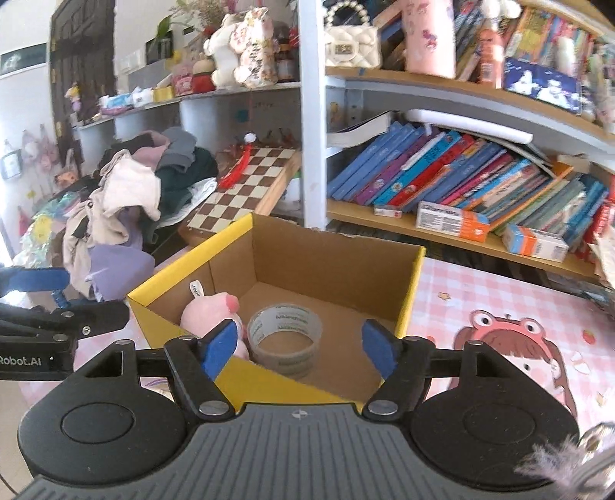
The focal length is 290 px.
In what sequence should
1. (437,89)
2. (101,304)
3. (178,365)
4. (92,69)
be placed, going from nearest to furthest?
(178,365) < (101,304) < (437,89) < (92,69)

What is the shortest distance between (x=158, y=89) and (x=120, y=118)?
0.28 meters

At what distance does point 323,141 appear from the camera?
50.4cm

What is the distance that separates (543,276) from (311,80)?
2.210 feet

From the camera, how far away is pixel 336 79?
493 mm

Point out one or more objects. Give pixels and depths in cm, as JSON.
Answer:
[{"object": "pink plush toy", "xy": [210, 314], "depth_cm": 28.2}, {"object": "yellow-edged cardboard box", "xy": [413, 285], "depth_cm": 24.8}, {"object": "cartoon mat", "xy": [511, 346], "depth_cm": 30.4}]

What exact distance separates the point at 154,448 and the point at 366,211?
590mm

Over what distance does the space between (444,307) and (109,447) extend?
435 millimetres

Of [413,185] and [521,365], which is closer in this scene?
[521,365]

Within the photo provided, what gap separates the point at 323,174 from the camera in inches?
21.26

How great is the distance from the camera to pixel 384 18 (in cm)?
37.7

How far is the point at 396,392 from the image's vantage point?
6.1 centimetres

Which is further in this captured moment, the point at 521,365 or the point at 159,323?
the point at 521,365

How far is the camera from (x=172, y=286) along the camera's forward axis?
28.6 cm

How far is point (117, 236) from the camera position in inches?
18.14

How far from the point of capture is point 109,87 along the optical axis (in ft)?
3.52

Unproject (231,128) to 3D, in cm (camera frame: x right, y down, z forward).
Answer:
(-22.2, -42.1, 86.7)

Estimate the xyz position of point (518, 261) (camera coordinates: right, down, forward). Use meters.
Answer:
(0.426, 0.010, 0.436)
